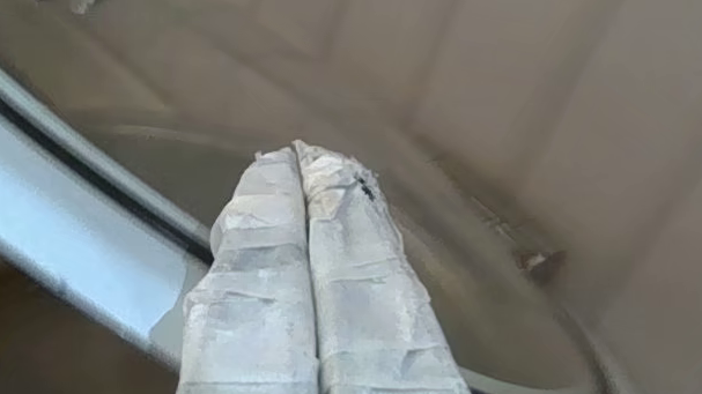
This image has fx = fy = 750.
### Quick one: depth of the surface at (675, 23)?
It's roughly 34.8 cm from the lens.

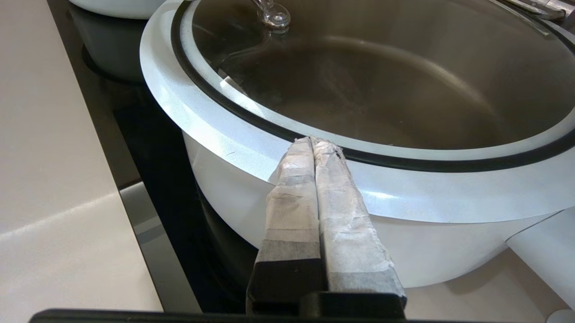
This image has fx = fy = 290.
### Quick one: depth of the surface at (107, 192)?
It's roughly 25.3 cm from the lens.

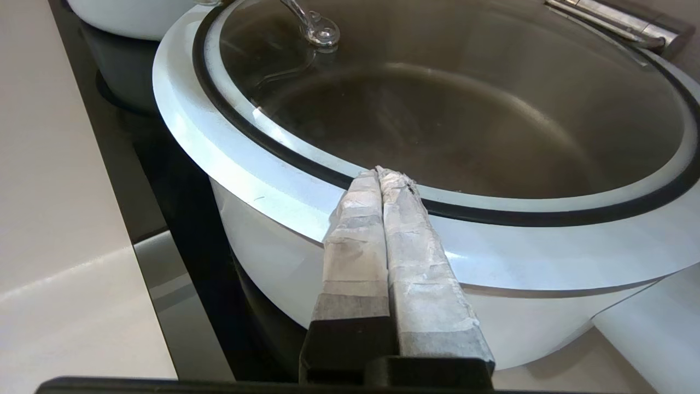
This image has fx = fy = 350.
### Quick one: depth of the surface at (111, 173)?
It's roughly 29.3 cm from the lens.

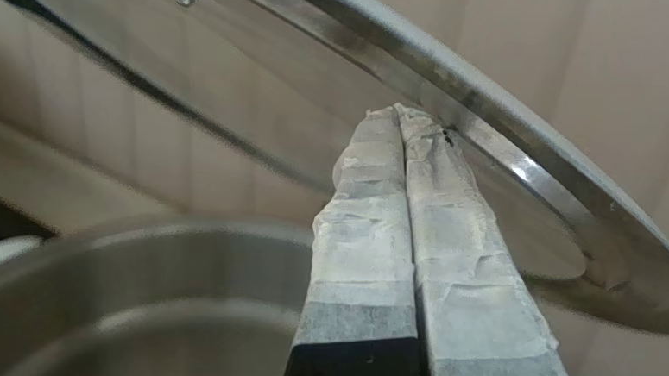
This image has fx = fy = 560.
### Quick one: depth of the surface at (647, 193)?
It's roughly 32.2 cm from the lens.

